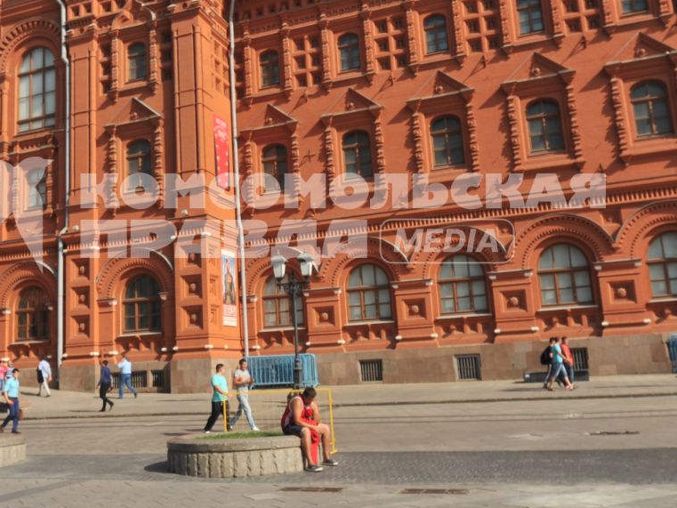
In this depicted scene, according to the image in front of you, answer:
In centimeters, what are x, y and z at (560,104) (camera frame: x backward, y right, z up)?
(-2862, 765, 528)

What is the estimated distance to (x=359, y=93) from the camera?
99.1 feet

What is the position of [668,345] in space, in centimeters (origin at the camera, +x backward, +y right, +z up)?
(-2578, 1001, -276)

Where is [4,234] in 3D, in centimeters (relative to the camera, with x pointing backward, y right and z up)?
(-3042, -1322, 78)

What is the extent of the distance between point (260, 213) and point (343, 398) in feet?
29.0

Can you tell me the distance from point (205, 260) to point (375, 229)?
6.30m

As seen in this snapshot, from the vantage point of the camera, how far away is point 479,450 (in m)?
12.6

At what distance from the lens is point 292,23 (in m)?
31.3

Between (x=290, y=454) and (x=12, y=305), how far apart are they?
21962 millimetres

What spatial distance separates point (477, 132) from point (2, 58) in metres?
19.2

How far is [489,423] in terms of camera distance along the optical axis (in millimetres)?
16647

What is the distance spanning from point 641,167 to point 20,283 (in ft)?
74.5

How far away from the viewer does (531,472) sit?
1013 cm

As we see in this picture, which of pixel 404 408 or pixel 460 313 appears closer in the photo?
pixel 404 408

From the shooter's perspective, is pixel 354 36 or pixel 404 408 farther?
pixel 354 36

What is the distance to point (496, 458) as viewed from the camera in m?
11.6

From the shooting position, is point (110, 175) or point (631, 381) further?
point (110, 175)

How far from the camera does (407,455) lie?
1244 cm

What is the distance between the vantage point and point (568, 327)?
2732cm

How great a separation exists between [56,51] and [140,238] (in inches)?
353

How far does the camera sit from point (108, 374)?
25.3m
